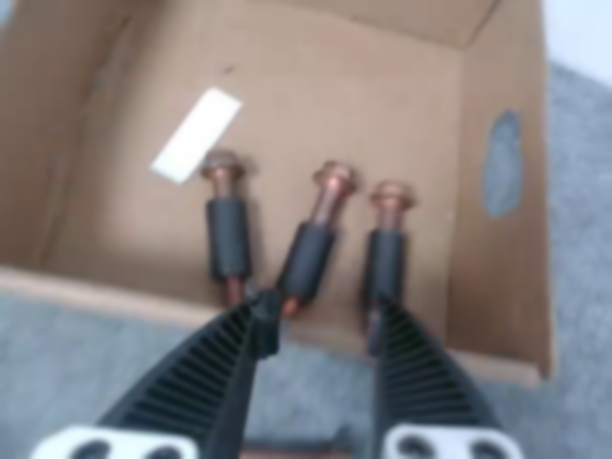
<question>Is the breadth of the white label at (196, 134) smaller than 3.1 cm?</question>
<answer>yes</answer>
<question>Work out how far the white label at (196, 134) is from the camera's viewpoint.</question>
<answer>Approximately 21.2 cm.</answer>
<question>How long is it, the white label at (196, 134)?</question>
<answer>5.3 cm.</answer>
